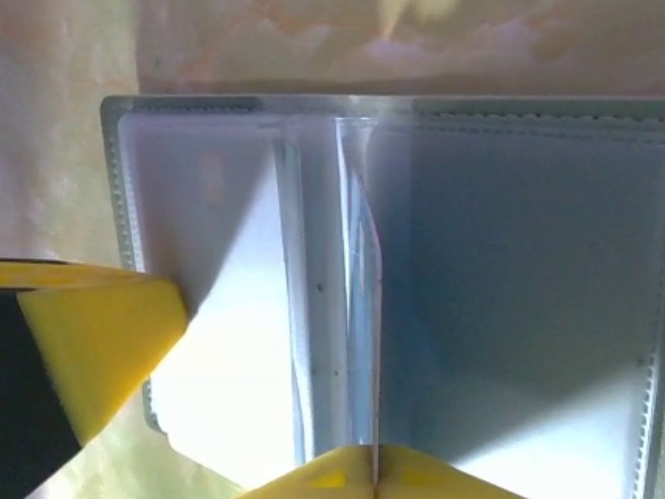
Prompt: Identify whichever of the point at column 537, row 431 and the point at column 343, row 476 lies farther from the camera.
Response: The point at column 537, row 431

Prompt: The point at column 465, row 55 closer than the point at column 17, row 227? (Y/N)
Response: Y

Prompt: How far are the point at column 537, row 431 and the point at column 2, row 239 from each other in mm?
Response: 235 millimetres

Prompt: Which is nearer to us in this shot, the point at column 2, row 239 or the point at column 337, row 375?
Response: The point at column 337, row 375

